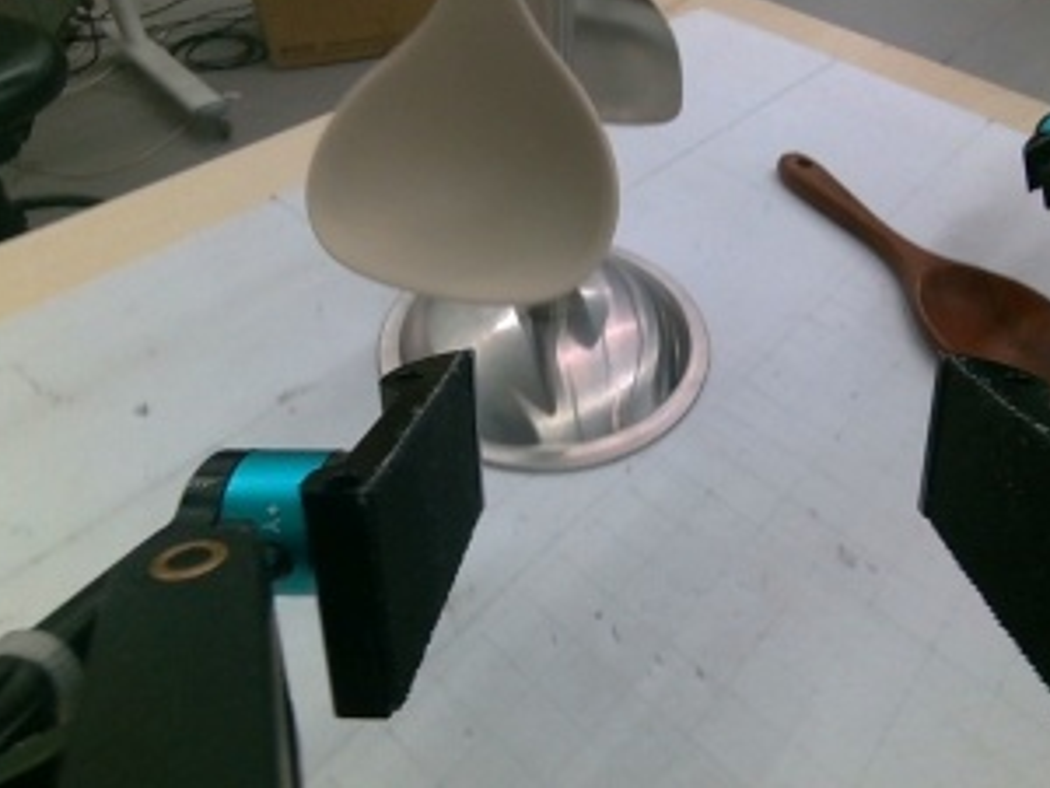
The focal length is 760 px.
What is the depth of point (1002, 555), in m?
0.086
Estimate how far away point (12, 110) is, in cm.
86.9
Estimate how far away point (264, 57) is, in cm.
183.4
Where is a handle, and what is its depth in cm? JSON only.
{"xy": [806, 180], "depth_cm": 43.5}
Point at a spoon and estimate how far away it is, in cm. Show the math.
Position in the image: (463, 183)
Endpoints: (371, 70), (611, 234)
Size in the image = sqrt((611 - 371)**2 + (234 - 70)**2) = 291 px
Real size ~ 7.3 cm
Depth = focal length * real size / size in the image = 760 * 7.3 / 291 = 19.1 cm
